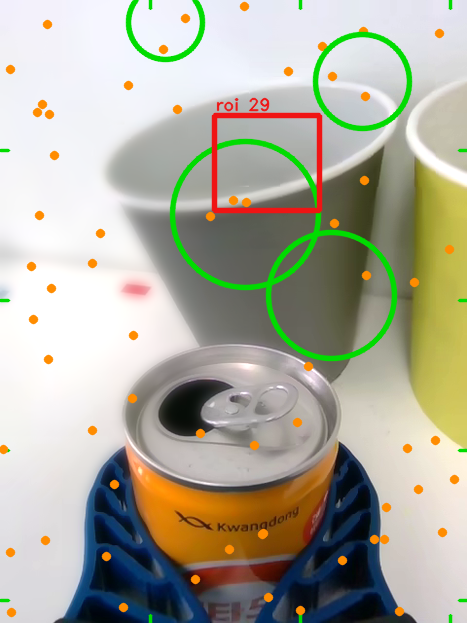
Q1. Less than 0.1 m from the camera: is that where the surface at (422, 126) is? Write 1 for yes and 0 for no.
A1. 0

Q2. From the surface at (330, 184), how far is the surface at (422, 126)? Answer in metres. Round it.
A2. About 0.07 m.

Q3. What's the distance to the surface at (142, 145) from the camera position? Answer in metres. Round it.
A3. About 0.32 m.

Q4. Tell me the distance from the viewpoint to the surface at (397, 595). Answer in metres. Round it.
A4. About 0.24 m.

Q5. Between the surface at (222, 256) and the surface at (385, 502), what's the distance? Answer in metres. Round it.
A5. About 0.22 m.

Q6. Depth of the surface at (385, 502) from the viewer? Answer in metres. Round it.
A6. About 0.29 m.

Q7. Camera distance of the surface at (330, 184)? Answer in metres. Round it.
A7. About 0.20 m.

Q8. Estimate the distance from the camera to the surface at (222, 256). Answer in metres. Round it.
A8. About 0.23 m.

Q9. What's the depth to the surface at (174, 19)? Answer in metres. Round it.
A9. About 0.32 m.

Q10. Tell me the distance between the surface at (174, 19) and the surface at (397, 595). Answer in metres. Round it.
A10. About 0.46 m.

